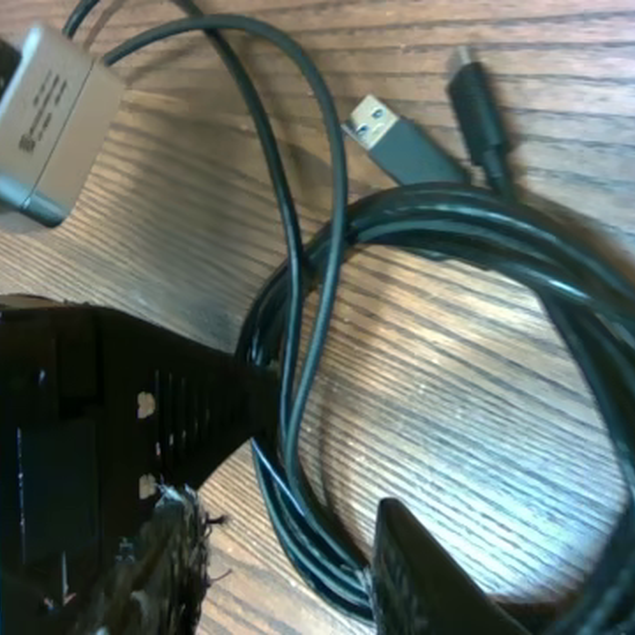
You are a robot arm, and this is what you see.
gripper tip distance to the connector at (404,152)	10.4 cm
